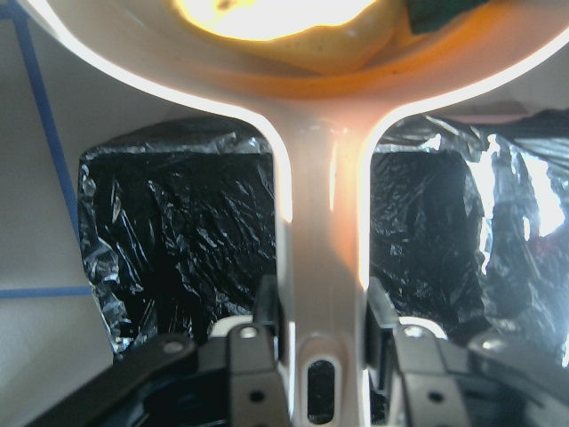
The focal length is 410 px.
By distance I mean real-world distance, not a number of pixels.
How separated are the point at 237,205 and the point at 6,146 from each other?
190mm

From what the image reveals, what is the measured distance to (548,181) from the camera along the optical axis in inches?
12.73

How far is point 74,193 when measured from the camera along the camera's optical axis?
0.34 metres

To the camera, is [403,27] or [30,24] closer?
[403,27]

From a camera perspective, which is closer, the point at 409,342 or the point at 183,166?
the point at 409,342

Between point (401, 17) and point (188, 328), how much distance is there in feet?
0.99

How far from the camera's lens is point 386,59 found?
0.16 meters

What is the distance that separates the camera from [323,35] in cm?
16.2

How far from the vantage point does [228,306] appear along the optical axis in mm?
360

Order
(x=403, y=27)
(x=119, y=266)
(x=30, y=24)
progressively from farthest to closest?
(x=119, y=266) → (x=30, y=24) → (x=403, y=27)

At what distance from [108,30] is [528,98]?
29.8cm

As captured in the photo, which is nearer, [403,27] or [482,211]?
[403,27]

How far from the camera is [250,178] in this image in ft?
1.06

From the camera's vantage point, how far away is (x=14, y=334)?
0.38 metres

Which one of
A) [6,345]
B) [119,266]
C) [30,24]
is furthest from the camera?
[6,345]

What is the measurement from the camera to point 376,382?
120 mm

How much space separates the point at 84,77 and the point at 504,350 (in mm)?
322

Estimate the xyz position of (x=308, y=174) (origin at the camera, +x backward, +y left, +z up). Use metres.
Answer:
(-0.129, -0.006, 0.012)

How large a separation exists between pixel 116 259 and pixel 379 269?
0.22 metres

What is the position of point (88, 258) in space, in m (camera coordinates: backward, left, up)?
(-0.346, 0.168, -0.039)

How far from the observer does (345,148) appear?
5.07 inches

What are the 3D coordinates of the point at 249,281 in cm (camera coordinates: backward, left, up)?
(-35.3, 3.4, -5.9)

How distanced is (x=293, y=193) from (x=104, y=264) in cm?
27.4
